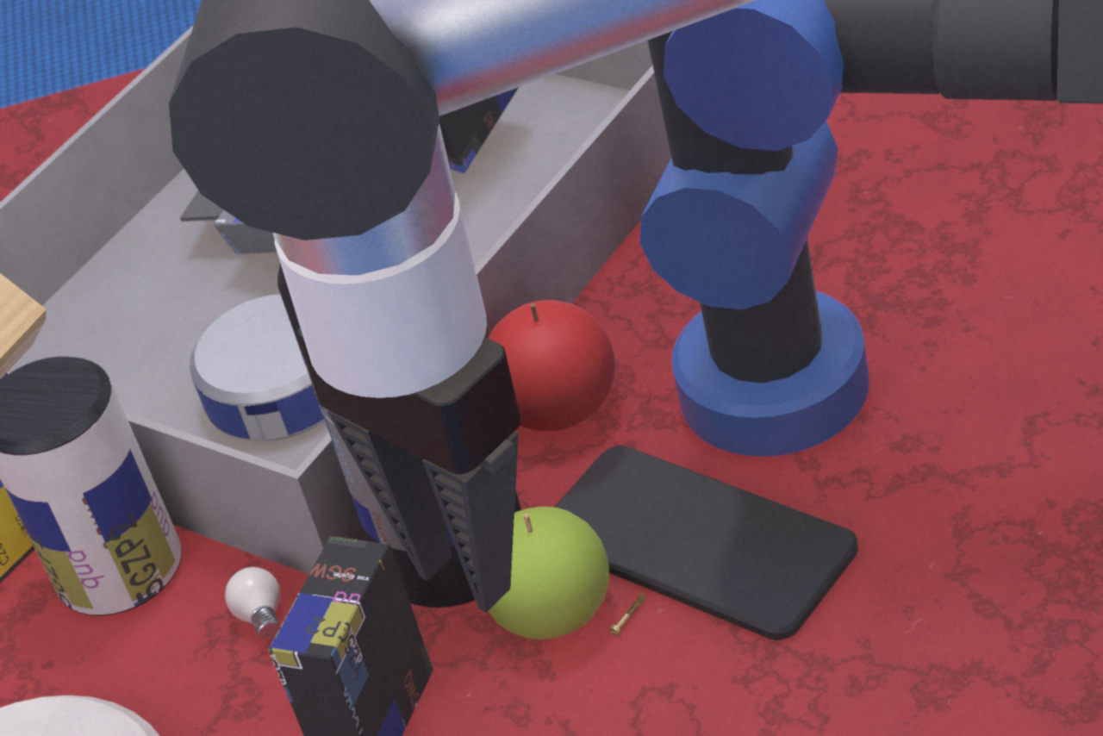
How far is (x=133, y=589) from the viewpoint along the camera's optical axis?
116.0 centimetres

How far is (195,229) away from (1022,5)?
0.606 meters

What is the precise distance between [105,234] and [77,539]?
0.312 metres

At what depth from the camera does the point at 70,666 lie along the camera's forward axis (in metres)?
1.151

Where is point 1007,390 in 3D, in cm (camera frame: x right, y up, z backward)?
(22.6, -1.1, -116.8)

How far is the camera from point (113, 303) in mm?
1353

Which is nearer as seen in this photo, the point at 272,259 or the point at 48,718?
the point at 48,718

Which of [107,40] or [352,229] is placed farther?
[107,40]

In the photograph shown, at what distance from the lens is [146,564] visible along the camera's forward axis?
1.157 m

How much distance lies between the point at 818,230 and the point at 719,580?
0.263 m

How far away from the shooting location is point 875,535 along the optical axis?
1.114m

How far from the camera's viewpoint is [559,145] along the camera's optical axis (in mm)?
1383

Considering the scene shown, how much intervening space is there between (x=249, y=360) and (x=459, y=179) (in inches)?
8.05

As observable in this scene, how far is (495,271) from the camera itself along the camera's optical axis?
120.9 cm

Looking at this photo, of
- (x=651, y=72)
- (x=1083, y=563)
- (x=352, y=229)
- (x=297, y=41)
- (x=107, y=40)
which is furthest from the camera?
(x=107, y=40)

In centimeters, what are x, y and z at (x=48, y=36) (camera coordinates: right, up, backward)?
(-71.2, 46.9, -334.1)

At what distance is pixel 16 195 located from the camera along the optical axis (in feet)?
4.347
